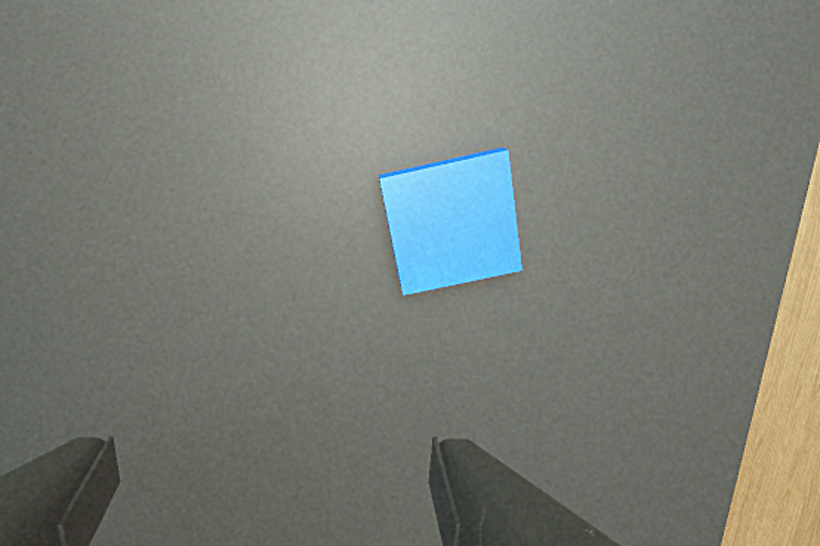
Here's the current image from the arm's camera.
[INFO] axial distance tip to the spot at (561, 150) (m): 0.186
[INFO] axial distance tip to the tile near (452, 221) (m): 0.176
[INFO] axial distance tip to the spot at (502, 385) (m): 0.184
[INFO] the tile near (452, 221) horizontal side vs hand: right
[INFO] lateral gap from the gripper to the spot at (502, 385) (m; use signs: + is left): -0.105
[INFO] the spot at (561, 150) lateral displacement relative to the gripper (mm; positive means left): -121
